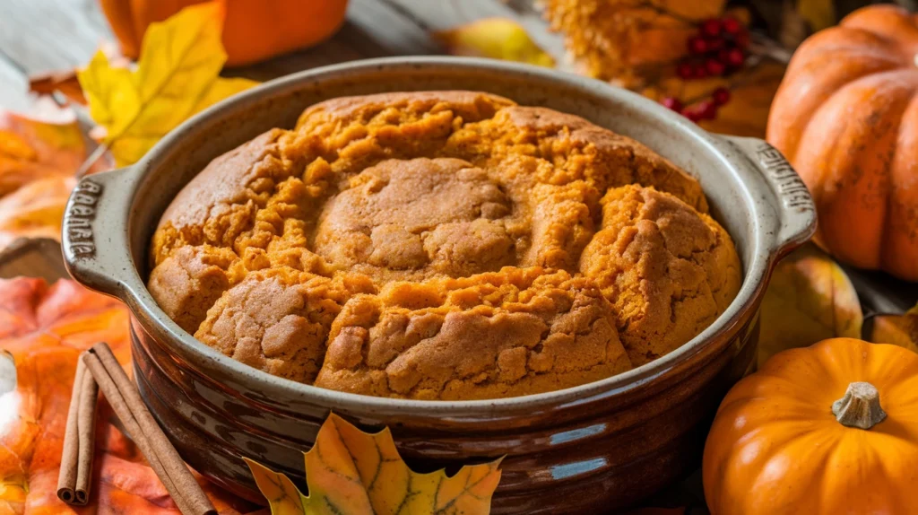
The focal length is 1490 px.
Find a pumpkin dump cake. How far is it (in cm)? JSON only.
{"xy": [443, 251], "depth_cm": 53.6}
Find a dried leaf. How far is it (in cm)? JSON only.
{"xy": [807, 303], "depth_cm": 62.2}
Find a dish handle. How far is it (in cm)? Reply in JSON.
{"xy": [99, 231], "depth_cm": 54.5}
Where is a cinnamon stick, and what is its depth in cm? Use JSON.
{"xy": [79, 440], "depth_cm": 54.9}
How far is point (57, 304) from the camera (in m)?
0.625
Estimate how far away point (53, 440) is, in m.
0.561
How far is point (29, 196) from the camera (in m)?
0.686
